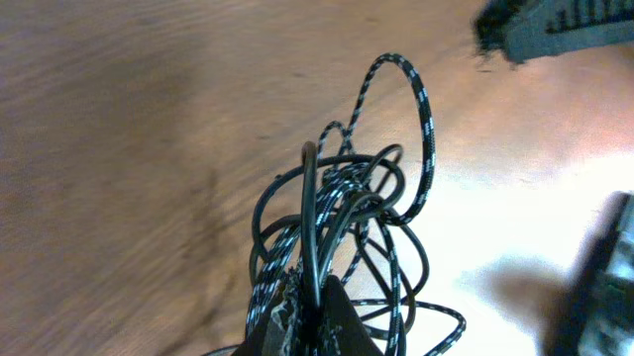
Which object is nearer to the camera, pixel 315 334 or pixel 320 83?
pixel 315 334

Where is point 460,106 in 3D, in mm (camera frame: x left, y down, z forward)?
(-179, -91, 402)

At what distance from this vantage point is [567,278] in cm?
39.7

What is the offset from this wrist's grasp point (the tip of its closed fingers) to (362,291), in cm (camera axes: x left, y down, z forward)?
(-4.1, 6.8, 19.4)

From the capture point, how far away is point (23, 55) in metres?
0.237

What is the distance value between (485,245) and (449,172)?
0.092m

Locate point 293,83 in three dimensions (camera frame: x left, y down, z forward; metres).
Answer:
(0.024, -0.094, 0.318)

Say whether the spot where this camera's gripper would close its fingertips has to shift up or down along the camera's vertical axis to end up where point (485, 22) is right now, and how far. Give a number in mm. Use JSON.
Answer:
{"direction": "up", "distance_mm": 105}

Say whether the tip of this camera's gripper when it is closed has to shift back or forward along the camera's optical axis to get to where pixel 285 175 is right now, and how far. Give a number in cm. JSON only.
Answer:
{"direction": "forward", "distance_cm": 17.3}

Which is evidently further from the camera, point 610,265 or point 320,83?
point 610,265

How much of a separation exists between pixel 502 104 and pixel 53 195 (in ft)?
1.639

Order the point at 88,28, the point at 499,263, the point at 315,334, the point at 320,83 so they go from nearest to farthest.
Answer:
the point at 315,334
the point at 88,28
the point at 320,83
the point at 499,263

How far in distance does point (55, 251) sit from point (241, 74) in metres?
0.199

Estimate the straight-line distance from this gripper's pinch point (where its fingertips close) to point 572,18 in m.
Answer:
0.139

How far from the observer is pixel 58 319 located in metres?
0.206

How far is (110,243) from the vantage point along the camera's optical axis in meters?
0.227

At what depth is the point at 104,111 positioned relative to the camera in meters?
0.248

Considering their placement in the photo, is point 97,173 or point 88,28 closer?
point 97,173

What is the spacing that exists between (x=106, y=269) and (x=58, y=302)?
3.1 centimetres

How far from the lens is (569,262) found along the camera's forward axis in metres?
0.406

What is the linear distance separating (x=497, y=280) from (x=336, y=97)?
26.8cm

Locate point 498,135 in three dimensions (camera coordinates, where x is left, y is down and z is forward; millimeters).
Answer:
(-235, -56, 416)

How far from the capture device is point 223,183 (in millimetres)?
268

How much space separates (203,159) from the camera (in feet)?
0.875

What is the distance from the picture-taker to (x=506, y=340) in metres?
0.338

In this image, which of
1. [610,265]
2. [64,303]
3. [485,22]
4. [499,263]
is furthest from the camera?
[610,265]

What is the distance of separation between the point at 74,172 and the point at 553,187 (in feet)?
1.756
